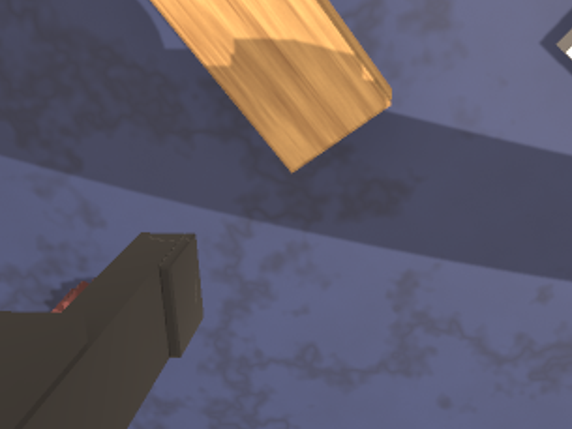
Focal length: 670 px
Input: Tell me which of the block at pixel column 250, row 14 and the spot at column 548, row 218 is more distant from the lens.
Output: The spot at column 548, row 218
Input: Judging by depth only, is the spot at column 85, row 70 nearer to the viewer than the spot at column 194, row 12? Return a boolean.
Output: False
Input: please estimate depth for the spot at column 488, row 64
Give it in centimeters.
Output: About 27.6 centimetres
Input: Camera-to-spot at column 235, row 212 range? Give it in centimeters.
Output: About 32.3 centimetres
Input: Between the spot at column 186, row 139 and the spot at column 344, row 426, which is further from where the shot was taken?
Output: The spot at column 344, row 426
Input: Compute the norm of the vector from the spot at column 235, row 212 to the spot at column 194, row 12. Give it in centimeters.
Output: About 10.0 centimetres
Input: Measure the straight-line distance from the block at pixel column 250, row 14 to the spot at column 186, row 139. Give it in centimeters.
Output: About 7.7 centimetres
